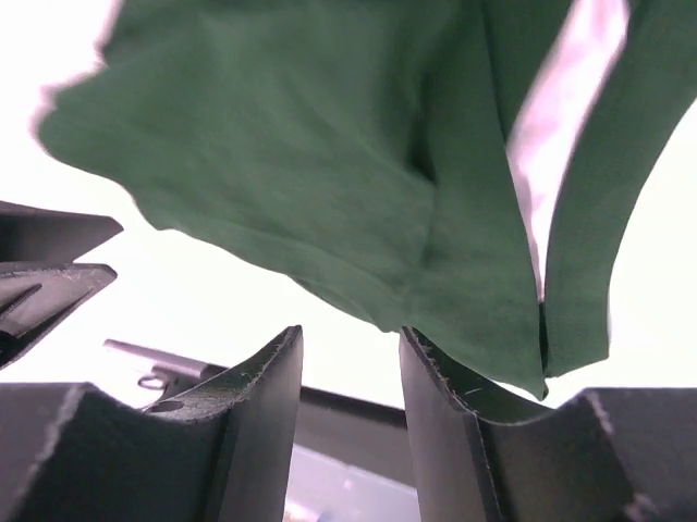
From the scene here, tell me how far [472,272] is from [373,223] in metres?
0.05

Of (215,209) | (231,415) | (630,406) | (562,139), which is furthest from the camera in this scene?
(215,209)

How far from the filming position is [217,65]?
20.2cm

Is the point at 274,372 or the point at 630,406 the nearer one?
the point at 630,406

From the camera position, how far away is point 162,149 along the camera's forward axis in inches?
10.28

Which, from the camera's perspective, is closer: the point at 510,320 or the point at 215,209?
the point at 510,320

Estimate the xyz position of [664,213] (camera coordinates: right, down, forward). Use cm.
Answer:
(11.2, -1.6, 15.3)

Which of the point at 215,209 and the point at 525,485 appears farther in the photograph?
the point at 215,209

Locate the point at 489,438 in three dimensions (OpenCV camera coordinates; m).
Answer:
(0.018, 0.024, 0.057)

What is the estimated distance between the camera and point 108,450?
0.04 meters

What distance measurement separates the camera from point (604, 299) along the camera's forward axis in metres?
0.18

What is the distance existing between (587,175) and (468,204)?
4.4cm

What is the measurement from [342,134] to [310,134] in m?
0.02

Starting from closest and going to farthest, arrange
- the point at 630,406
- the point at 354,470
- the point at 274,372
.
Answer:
the point at 630,406, the point at 274,372, the point at 354,470

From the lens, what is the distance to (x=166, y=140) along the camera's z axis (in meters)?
0.26

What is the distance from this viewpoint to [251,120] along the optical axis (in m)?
0.21

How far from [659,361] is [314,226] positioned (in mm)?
181

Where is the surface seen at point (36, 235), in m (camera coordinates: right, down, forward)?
(-0.178, -0.013, 0.242)

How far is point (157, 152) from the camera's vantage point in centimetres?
26.5

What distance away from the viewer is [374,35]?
0.15m

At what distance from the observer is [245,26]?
0.592ft

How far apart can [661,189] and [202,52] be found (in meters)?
0.20

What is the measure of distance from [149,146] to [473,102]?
0.661 feet
